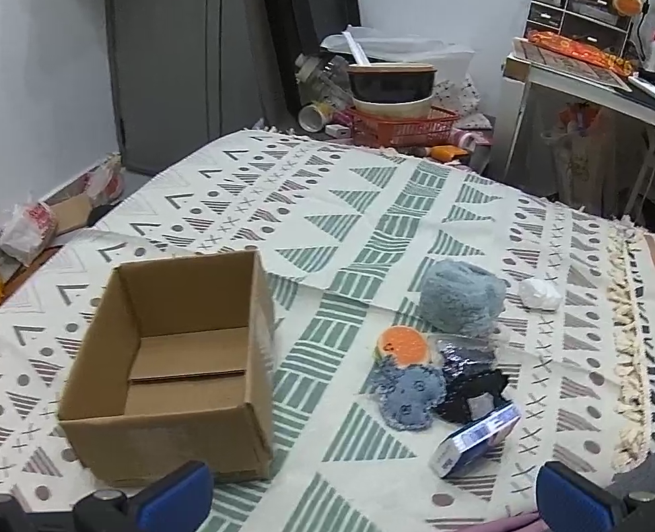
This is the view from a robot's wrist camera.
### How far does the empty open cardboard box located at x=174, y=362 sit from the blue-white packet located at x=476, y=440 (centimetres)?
30.3

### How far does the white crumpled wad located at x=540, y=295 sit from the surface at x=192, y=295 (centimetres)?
38.5

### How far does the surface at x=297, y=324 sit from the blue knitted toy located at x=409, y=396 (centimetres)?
15.8

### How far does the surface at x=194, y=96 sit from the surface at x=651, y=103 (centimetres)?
135.7

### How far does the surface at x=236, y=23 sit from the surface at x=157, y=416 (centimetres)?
135.7

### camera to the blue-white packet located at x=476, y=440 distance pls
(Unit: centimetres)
35.5

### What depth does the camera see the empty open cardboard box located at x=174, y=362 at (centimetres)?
48.5

